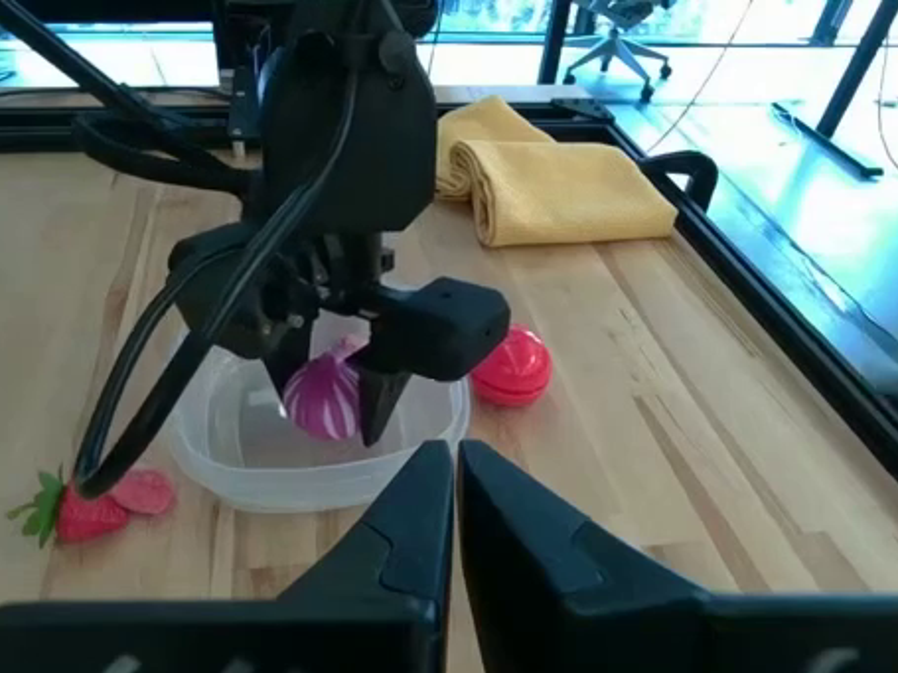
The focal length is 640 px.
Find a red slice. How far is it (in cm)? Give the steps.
Pixel: (143, 492)
Edges: (129, 510), (162, 474)
Apparent size = sqrt((162 - 129)**2 + (510 - 474)**2) = 49 px
Physical size ~ 2.6 cm
Distance = focal length * physical size / apparent size = 640 * 2.6 / 49 = 34.0 cm
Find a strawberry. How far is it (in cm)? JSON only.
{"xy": [60, 512], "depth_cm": 33.8}
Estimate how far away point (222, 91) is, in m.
0.772
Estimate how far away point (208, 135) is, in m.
0.690
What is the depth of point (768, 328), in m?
0.508
